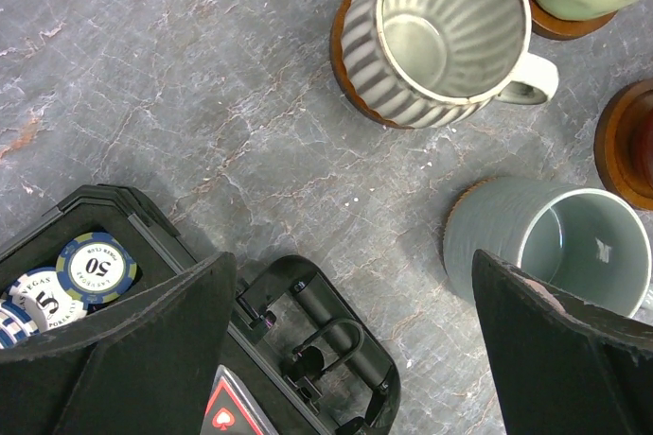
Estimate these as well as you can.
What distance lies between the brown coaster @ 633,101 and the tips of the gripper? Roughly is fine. The Euclidean distance from the gripper fingertips to the brown coaster @ 633,101 is 301 mm.
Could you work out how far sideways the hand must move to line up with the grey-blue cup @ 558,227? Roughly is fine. To be in line with the grey-blue cup @ 558,227, the fingertips should slide 157 mm right.
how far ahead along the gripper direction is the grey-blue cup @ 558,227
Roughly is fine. Moving straight along its axis, the tool tip reaches the level of the grey-blue cup @ 558,227 after 106 mm.
